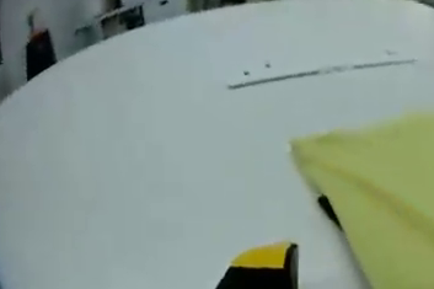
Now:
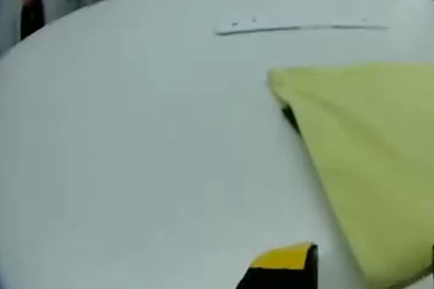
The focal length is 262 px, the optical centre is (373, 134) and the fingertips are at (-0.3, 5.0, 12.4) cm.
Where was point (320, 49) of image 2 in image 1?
[346, 102]
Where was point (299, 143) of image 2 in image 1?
[338, 234]
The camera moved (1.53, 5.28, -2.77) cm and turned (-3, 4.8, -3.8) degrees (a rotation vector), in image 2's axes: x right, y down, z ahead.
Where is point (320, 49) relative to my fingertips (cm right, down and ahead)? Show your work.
Same point in image 1: (346, 102)
Lens distortion: too large to triangulate
Depth by eye: about 31.1 cm
Right of the camera: about -6.7 cm
Down from the camera: about -10.6 cm
From the fingertips = (right, down, depth) - fingertips = (-6.7, -10.6, 31.1) - (-0.3, 5.0, 12.4) = (-6.4, -15.6, 18.7) cm
If I closed now, would that point be between the fingertips? no
